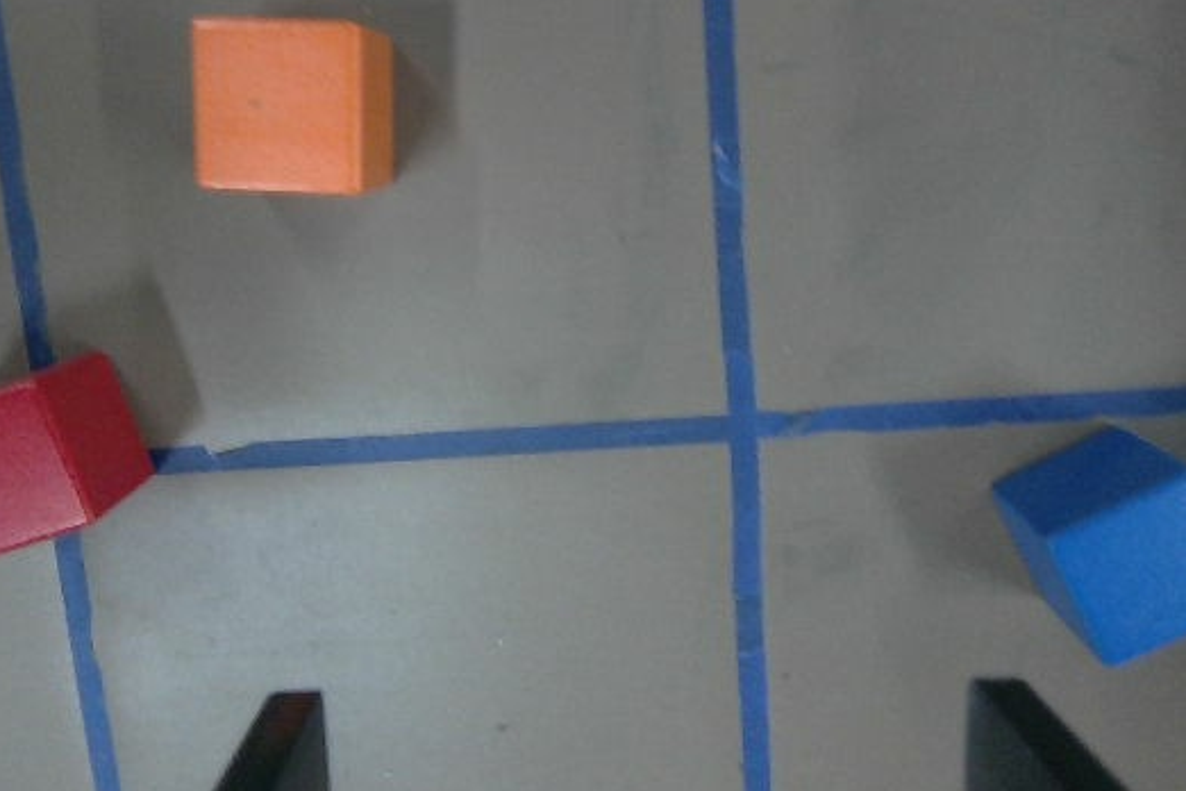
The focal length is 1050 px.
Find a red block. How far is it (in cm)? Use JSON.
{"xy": [23, 462], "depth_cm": 32.7}
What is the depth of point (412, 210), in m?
0.358
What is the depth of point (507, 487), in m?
0.375
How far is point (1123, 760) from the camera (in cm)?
38.6
